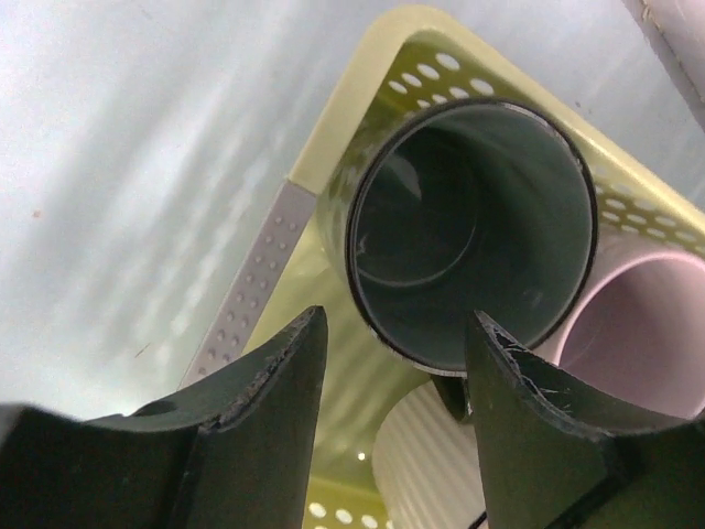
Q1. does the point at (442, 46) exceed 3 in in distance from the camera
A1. Yes.

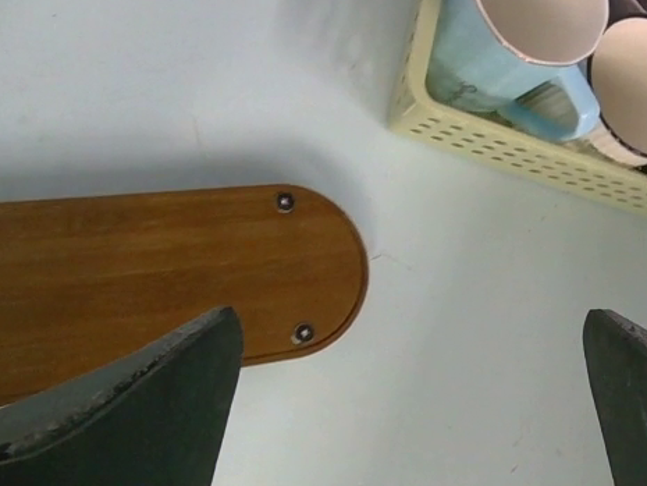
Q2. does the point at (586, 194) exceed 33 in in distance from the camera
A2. No.

